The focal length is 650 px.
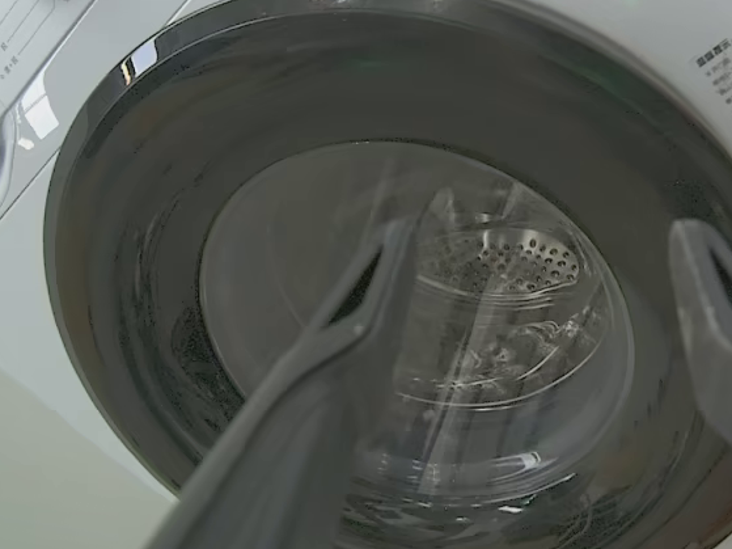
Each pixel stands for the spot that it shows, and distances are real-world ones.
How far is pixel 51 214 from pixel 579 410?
0.374 m

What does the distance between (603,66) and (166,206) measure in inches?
11.16

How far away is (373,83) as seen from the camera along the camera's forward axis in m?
0.334

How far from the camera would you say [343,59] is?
32.9 cm

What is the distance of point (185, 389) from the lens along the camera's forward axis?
525 mm

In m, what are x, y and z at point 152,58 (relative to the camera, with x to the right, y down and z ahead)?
(-0.114, -0.118, 0.377)

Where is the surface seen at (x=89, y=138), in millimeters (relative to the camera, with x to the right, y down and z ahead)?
(-157, -81, 419)

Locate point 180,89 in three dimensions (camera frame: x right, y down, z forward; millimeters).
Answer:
(-100, -102, 381)

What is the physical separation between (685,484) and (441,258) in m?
0.221

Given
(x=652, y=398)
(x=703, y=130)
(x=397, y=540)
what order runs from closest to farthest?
1. (x=703, y=130)
2. (x=652, y=398)
3. (x=397, y=540)

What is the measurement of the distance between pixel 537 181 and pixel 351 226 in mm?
157

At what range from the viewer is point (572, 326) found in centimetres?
44.8

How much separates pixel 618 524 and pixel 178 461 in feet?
1.068

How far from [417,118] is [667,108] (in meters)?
0.131

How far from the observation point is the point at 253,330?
512 millimetres

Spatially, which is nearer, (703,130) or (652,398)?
(703,130)

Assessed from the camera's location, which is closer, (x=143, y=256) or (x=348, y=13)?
(x=348, y=13)

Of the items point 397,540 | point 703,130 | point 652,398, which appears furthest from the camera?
point 397,540

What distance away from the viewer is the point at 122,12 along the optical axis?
1.375 feet

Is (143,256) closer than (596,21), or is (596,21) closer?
(596,21)

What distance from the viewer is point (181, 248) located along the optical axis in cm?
46.0

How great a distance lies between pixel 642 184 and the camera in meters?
0.302

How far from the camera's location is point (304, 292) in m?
0.503
